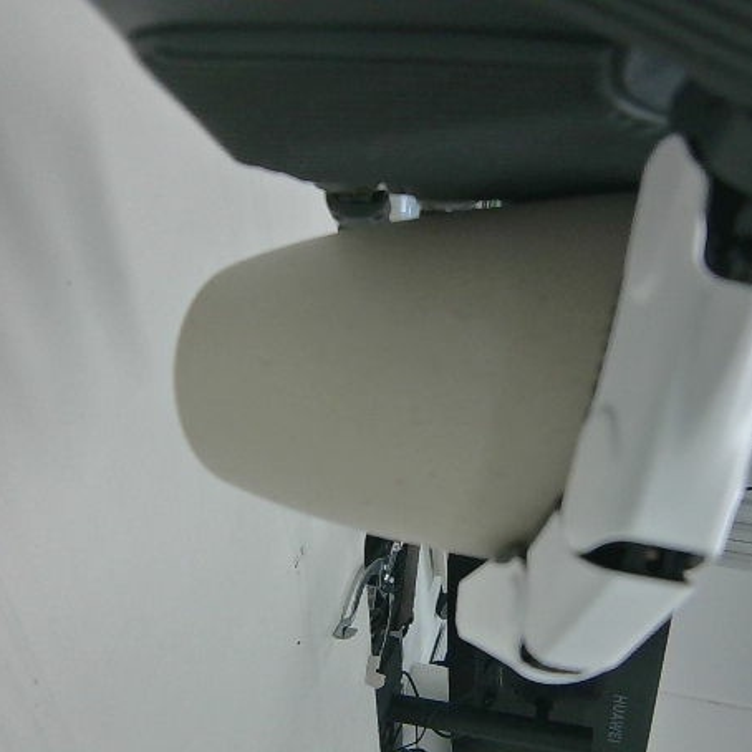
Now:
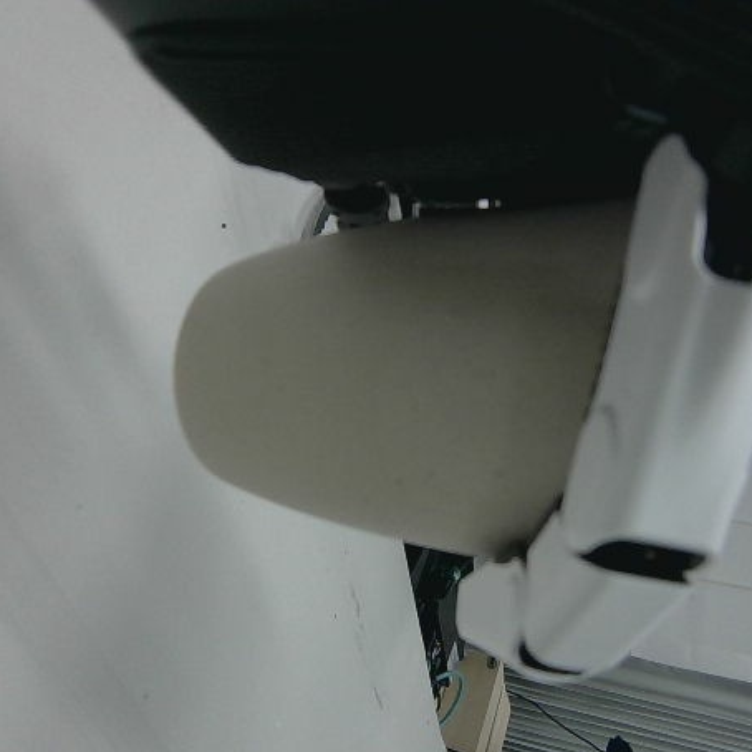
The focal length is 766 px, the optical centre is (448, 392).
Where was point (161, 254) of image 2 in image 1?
[221, 690]
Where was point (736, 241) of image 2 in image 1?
on the gripper
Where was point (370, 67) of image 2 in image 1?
on the gripper
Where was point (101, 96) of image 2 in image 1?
[200, 605]
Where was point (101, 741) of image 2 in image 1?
out of view
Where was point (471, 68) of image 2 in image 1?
on the gripper
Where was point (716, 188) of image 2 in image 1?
on the gripper
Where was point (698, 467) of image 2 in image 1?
moved
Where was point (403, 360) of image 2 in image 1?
moved
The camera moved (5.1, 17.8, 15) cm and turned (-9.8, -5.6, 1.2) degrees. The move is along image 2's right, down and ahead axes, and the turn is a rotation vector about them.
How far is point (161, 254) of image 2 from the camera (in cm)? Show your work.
Match in image 1: (221, 690)
Lens distortion: small
Without the rotation = (221, 690) rotated by (9.8, 5.6, -1.2) degrees = (314, 546)
Disparity in y = 546 - 254 = 292 px
Pixels from centre = 546 - 392 = 154 px
Depth = (focal length · move down - pixels from centre · move ahead) / disparity = (766 · 17.8 - 154 · 15) / 292 = (13634.8 - 2310) / 292 = 11324.8 / 292 = 38.8 cm
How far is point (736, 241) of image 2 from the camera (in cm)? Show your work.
Match in image 1: it moves with the camera, so can't triangulate
Depth by eye ≈ 7.2 cm
